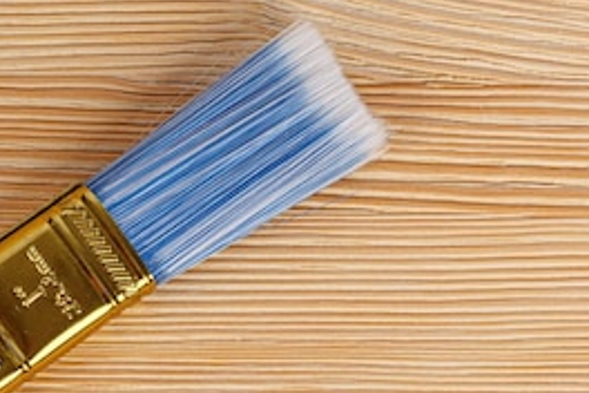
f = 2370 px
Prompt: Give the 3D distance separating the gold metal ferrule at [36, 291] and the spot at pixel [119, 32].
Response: 0.065 m

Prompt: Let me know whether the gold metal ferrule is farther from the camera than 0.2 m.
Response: Yes

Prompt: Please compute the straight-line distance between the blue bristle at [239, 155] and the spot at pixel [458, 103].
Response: 0.058 m

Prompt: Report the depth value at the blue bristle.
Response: 0.482 m

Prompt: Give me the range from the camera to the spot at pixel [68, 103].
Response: 0.507 m

